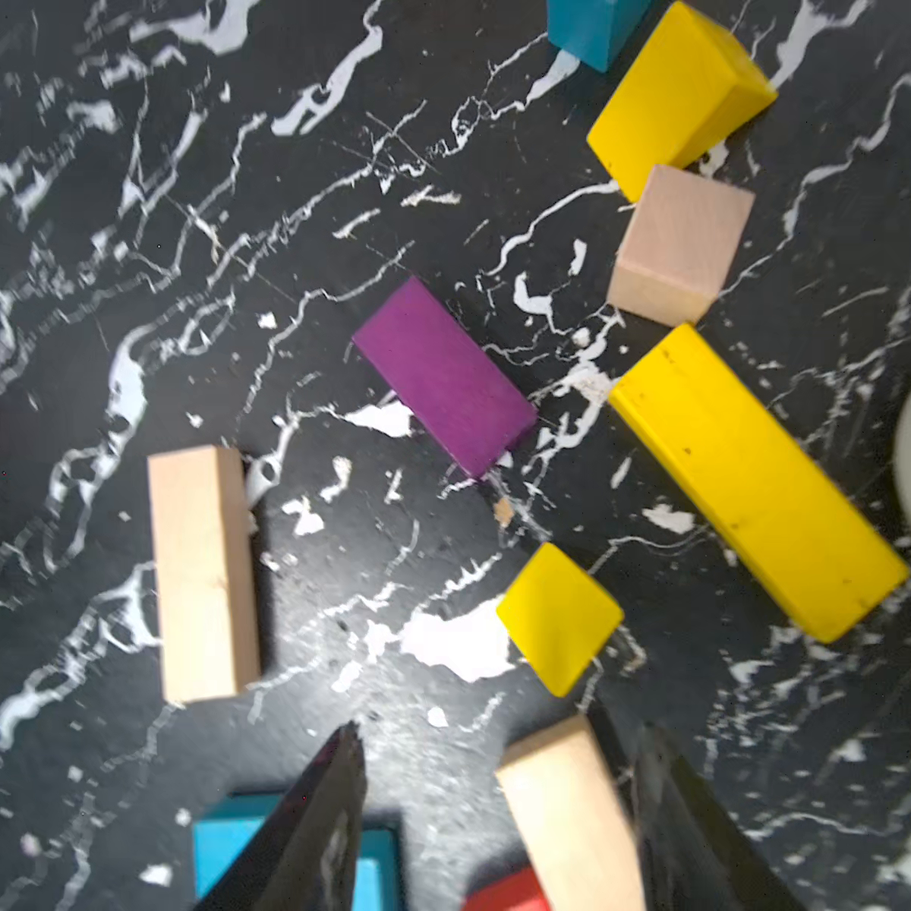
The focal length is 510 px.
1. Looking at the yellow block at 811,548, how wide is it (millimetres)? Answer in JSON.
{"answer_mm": 31}
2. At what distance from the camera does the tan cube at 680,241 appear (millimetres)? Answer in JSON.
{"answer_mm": 137}
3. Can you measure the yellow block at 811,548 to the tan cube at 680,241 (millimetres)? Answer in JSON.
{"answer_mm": 86}
